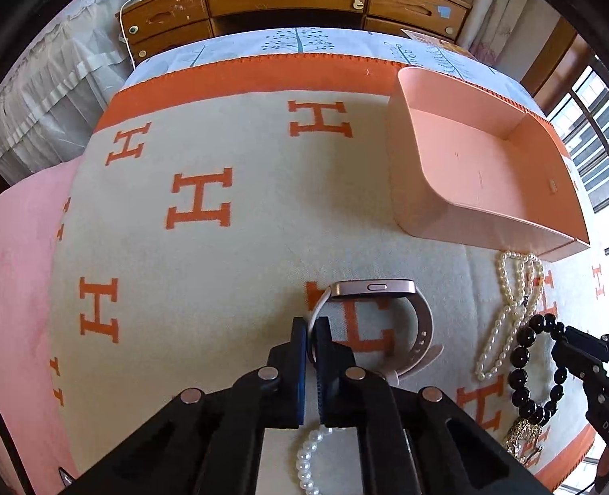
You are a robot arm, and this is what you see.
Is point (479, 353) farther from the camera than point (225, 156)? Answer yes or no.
No.
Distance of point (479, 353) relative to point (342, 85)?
Approximately 23.8 cm.
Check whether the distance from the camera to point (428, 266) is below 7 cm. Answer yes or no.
No.
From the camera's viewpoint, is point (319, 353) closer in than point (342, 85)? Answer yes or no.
Yes.
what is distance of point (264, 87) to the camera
Approximately 18.6 cm.
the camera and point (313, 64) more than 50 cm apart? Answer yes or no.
No.
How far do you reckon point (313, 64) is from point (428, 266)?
Approximately 21.7 cm.
